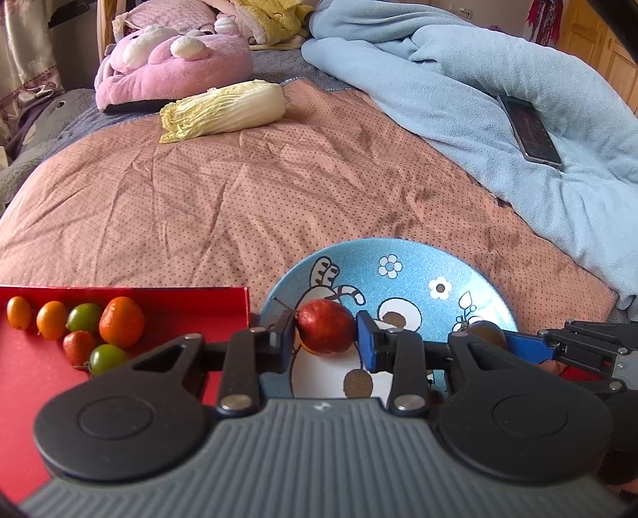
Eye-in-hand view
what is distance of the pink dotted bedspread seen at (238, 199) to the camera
323 mm.
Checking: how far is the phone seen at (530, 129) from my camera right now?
372 mm.
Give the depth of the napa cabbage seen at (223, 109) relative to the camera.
401 mm.
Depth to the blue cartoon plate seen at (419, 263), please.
265 mm.
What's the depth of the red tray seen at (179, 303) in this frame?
210 mm.
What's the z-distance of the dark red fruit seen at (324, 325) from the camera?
136 mm.
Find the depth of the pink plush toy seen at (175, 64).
429 mm.
